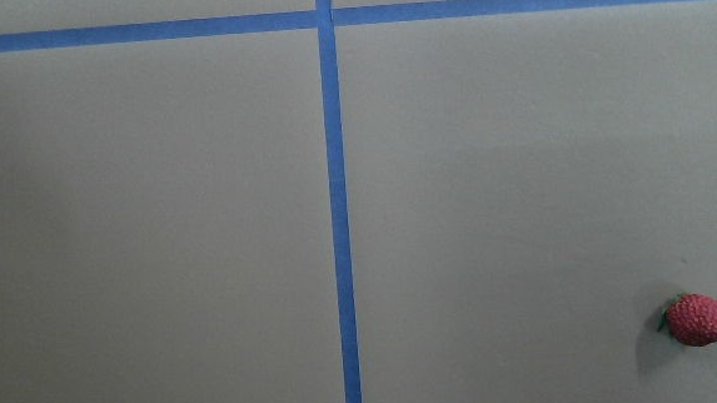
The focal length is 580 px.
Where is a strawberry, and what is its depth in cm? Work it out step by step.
Position in the image: (690, 314)
Edges: (687, 293), (687, 344)
Size in the image = 344 - 293 = 51 px
Actual size ≈ 3.0 cm
Depth = focal length × actual size / size in the image = 580 × 3.0 / 51 = 34.1 cm
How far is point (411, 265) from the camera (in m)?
0.35
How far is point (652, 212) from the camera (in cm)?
34.8
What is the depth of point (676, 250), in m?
0.35
